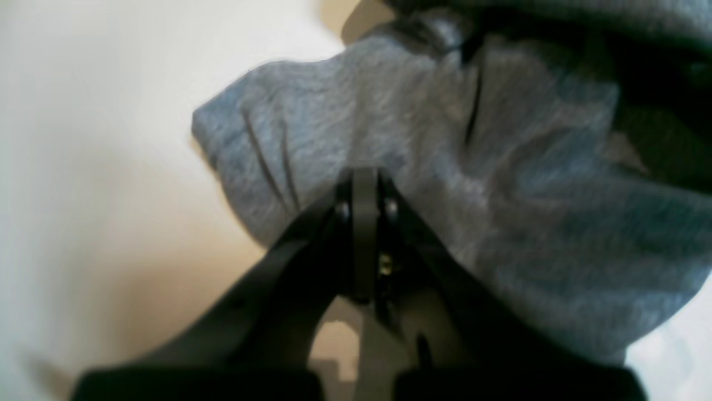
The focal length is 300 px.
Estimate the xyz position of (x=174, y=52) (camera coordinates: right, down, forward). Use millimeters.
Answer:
(-106, -85, 169)

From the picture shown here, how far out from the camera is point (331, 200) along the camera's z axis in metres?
0.100

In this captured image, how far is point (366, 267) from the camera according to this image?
0.328ft

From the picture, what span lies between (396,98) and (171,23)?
14.2 cm

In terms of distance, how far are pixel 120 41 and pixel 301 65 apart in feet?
0.383

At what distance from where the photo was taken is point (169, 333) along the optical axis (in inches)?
5.29

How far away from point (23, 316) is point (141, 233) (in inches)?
2.74

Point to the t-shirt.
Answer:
[445,167]

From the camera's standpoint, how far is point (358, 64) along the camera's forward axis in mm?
152

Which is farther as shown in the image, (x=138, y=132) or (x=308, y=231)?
(x=138, y=132)

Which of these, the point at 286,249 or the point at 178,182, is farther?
the point at 178,182

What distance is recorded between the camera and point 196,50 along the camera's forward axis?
0.549ft

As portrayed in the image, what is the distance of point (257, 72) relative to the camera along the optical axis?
0.153 meters

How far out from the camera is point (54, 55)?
0.588ft

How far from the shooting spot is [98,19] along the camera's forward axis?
18.2cm

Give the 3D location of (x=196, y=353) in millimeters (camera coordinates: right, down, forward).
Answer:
(-28, 25, 51)

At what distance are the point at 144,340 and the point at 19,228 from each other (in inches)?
3.84
